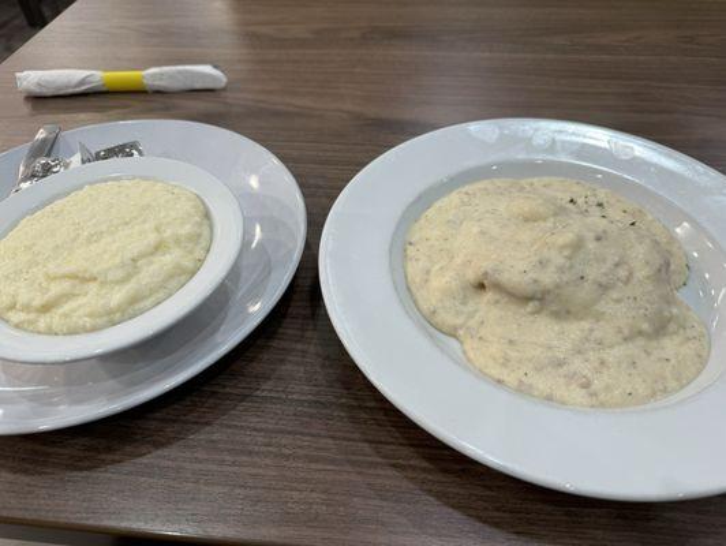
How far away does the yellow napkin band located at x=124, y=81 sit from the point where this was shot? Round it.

82 centimetres from the camera.

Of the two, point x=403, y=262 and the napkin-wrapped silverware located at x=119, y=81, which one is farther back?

The napkin-wrapped silverware located at x=119, y=81, I'd say.

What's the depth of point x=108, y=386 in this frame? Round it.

55 centimetres, roughly.

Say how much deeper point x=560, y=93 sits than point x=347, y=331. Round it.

27 centimetres farther.

